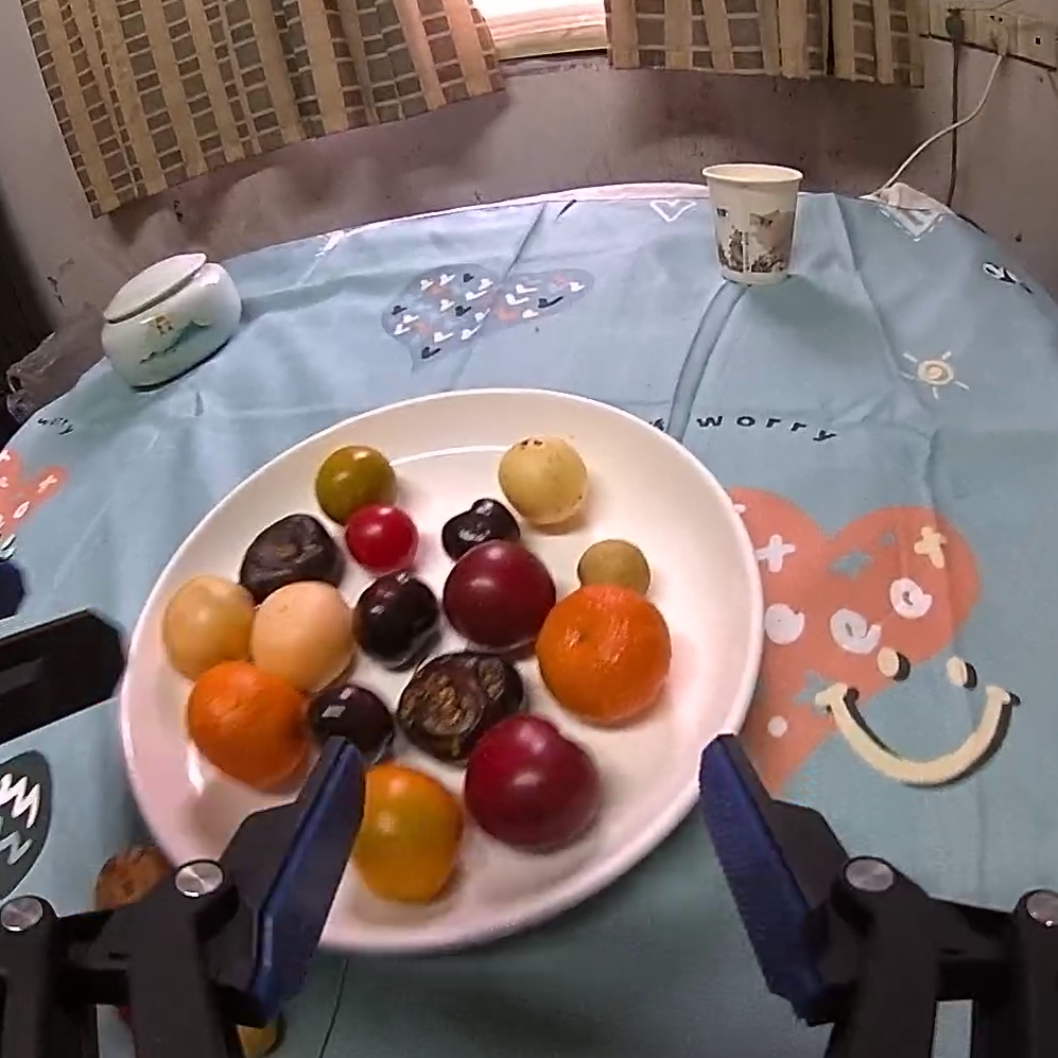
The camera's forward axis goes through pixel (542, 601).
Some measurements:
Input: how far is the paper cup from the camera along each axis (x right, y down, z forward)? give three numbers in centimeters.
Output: 14.9, -25.2, 38.7
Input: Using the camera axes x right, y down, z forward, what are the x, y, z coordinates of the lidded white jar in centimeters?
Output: -30.9, -22.2, 45.9
